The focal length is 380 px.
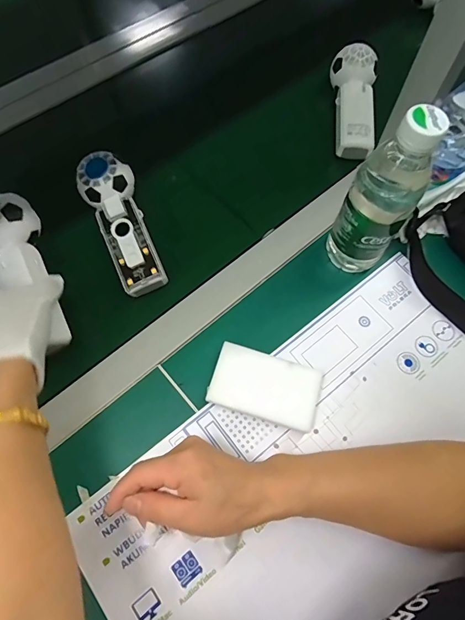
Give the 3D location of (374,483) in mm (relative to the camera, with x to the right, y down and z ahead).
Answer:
(111, 136, 301)

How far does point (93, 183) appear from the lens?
422 millimetres

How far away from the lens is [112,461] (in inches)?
14.18

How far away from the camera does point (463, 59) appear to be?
1.214 ft

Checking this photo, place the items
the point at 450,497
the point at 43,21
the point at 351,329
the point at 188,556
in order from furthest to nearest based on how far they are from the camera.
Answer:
the point at 43,21, the point at 351,329, the point at 188,556, the point at 450,497

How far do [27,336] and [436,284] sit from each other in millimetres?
397

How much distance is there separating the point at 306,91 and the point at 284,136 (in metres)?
0.078

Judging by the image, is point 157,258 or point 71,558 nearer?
point 71,558

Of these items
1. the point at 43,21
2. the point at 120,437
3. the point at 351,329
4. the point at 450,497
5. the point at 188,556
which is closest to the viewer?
the point at 450,497

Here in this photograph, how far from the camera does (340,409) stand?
377 millimetres

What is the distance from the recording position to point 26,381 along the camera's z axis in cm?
29.3

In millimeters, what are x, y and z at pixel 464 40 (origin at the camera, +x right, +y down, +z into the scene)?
(209, -243, 347)

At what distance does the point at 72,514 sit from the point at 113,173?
0.340m

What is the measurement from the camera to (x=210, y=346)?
418 millimetres

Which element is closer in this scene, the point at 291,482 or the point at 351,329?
the point at 291,482

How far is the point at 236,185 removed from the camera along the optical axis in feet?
2.512

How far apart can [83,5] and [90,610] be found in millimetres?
1167

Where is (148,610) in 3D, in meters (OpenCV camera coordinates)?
(-0.068, 0.243, 0.310)

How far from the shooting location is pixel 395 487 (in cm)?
29.9

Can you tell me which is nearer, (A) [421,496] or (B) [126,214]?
(A) [421,496]

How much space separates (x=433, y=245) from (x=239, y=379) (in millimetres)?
281

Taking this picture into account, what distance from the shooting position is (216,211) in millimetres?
804

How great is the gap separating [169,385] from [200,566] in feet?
0.516
